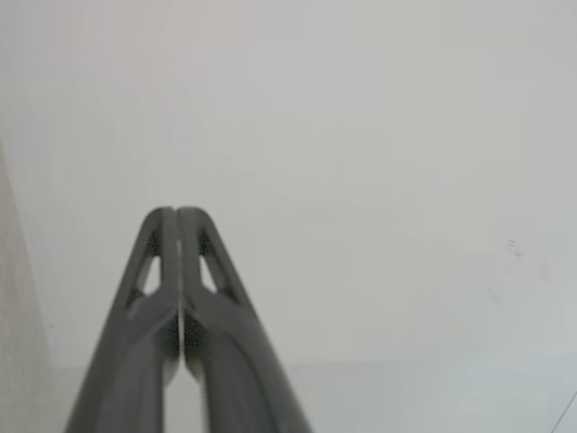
Is the surface at column 63, row 256 farther from the camera than the surface at column 135, row 74, or is it the other way around?
Answer:
the surface at column 63, row 256
Is the surface at column 247, row 102 farther from the camera than the surface at column 325, row 203, or is it the other way around?
Answer:
the surface at column 325, row 203
Is the surface at column 325, row 395 farther from the camera than the surface at column 309, row 185, or is it the other way around?
Answer:
the surface at column 325, row 395
Depth to the surface at column 327, row 231, please.
Answer:
69.4cm
how far the surface at column 325, row 203 from the surface at column 327, row 231
Answer:
4.3cm
